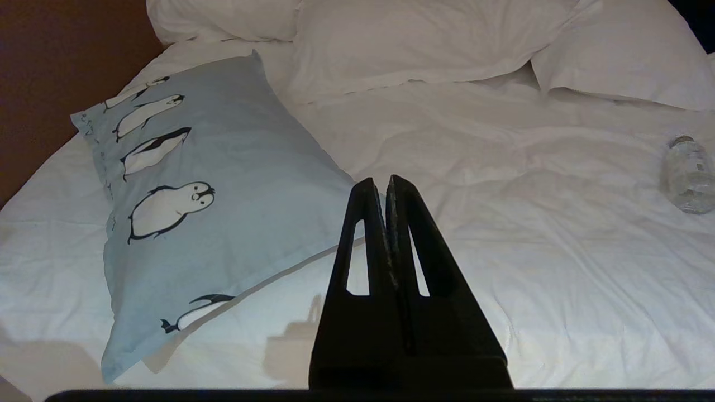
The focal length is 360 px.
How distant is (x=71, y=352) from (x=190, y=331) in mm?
177

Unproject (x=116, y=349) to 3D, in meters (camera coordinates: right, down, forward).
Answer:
(-0.269, 0.163, 0.398)

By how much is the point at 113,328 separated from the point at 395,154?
52.3 centimetres

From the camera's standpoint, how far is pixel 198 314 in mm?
413

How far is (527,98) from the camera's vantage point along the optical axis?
0.87m

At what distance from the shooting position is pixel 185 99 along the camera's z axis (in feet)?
1.85

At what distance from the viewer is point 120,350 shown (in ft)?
1.31

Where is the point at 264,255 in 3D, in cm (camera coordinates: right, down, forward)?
(-11.6, 6.4, 43.9)

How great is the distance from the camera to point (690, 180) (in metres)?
0.60

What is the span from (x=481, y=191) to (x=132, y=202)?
53.2 centimetres

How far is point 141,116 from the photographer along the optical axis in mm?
561

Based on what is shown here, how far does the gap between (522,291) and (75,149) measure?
86.1 cm

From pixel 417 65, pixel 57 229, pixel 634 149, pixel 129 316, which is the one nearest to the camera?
pixel 129 316

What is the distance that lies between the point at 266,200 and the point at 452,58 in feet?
2.24

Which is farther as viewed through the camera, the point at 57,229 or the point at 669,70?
the point at 669,70

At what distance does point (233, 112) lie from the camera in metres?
0.53

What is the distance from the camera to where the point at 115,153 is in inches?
21.76

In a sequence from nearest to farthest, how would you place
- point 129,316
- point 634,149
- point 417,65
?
1. point 129,316
2. point 634,149
3. point 417,65

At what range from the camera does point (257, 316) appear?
18.75 inches

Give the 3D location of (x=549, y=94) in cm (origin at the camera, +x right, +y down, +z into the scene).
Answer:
(46.4, -26.7, 88.3)

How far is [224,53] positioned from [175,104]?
0.58 m

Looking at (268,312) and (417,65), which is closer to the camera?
(268,312)

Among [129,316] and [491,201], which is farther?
[491,201]
